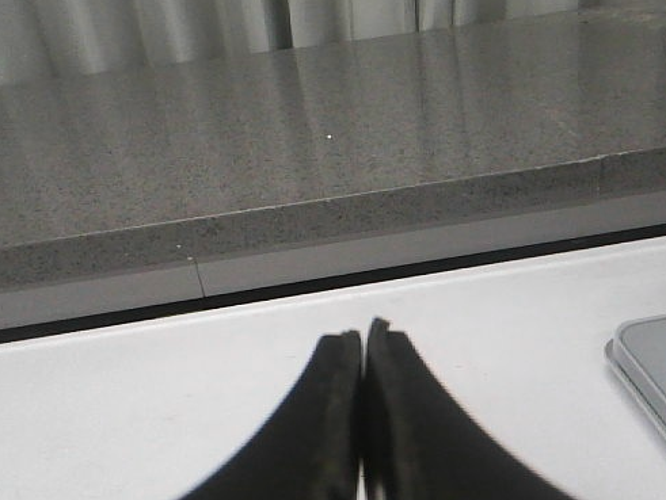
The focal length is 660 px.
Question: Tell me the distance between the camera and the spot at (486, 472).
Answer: About 7.3 cm.

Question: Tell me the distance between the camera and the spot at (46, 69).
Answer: About 115.3 cm.

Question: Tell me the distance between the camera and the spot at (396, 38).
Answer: About 111.3 cm.

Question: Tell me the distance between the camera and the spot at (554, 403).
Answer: About 46.8 cm.

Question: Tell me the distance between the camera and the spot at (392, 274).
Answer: About 62.7 cm.

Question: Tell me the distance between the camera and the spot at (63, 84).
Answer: About 108.5 cm.

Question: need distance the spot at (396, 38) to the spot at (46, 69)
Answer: Close to 59.9 cm.

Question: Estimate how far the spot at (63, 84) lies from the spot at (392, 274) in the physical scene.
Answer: 73.0 cm

